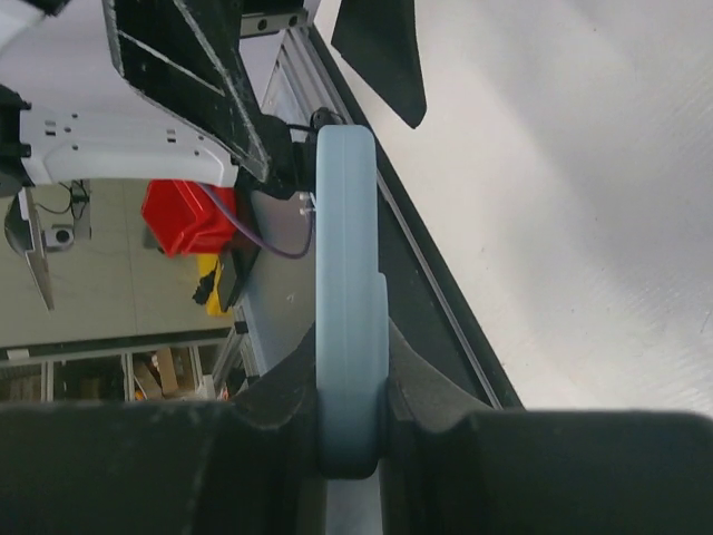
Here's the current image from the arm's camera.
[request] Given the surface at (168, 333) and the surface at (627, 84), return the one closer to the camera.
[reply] surface at (627, 84)
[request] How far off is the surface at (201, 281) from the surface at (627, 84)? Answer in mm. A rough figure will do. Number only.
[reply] 2787
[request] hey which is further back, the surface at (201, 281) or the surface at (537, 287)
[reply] surface at (201, 281)
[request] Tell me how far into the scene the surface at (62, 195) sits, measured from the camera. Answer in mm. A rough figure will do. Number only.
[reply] 819
